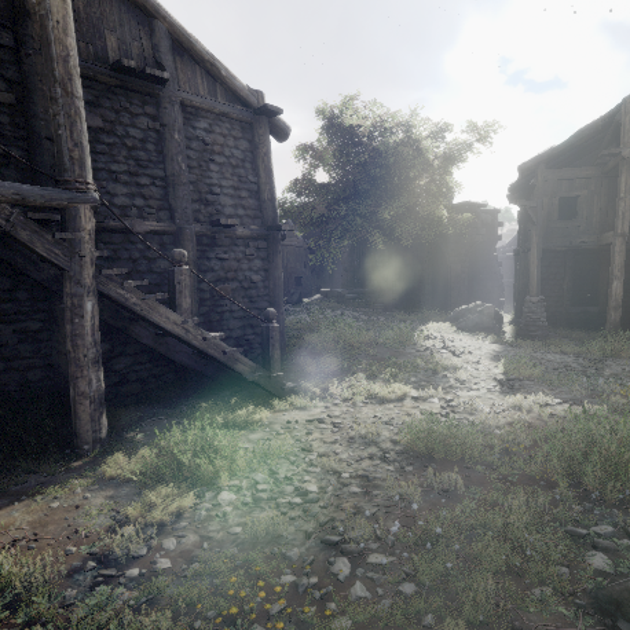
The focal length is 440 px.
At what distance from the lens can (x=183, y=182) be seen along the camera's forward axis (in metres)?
9.97

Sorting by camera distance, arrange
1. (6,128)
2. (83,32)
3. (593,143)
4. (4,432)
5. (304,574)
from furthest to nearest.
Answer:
(593,143), (83,32), (6,128), (4,432), (304,574)

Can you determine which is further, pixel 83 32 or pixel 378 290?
pixel 378 290

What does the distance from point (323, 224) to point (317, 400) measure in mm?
16416

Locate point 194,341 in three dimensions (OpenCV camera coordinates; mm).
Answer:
(-2063, 469, 7954)

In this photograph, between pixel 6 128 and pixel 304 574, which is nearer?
pixel 304 574

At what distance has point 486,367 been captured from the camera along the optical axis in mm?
11227

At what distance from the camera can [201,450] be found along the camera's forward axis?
237 inches

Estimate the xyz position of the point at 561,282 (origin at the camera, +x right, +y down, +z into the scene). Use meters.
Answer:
(11.35, -1.49, 19.15)

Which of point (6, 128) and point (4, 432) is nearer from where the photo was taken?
point (4, 432)

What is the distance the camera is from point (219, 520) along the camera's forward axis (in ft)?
15.7

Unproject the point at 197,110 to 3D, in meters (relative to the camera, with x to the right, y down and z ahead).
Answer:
(-2.63, -4.66, 10.38)

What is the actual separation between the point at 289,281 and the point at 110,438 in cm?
3679

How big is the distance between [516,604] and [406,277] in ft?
89.9

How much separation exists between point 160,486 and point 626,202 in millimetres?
16263

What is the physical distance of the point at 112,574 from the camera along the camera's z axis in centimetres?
397

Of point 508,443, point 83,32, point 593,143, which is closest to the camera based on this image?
point 508,443

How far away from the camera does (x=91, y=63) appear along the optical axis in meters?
8.83

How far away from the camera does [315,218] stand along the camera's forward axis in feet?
73.6

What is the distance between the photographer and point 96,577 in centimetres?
401

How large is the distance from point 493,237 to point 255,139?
20.7 metres

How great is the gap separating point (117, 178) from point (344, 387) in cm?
638

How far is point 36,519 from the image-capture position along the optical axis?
5052 millimetres
